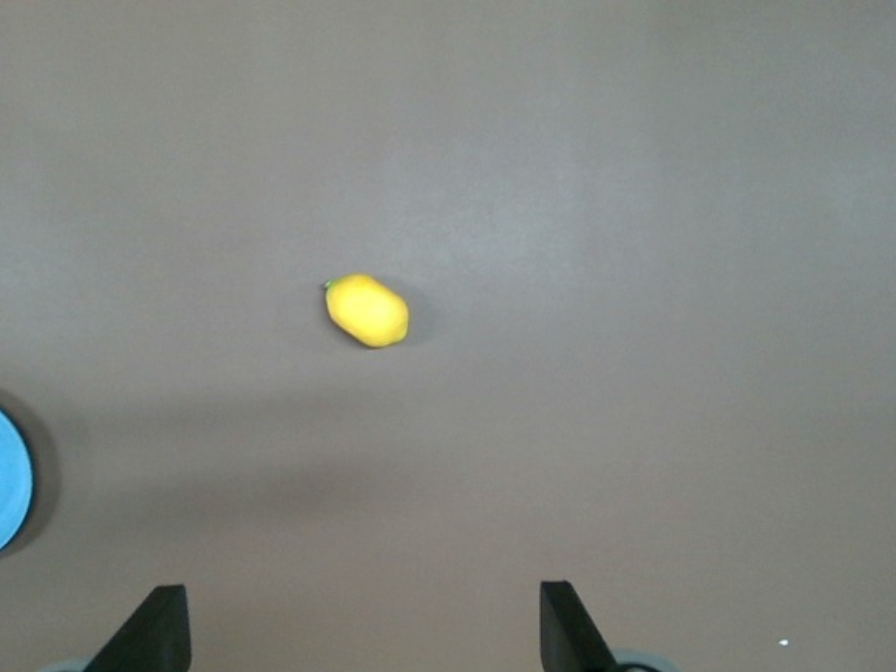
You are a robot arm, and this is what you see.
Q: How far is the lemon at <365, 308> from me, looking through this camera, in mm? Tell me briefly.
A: The lemon at <365, 308> appears at a camera distance of 560 millimetres.
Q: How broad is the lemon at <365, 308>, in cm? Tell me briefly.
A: The lemon at <365, 308> measures 5.6 centimetres across.
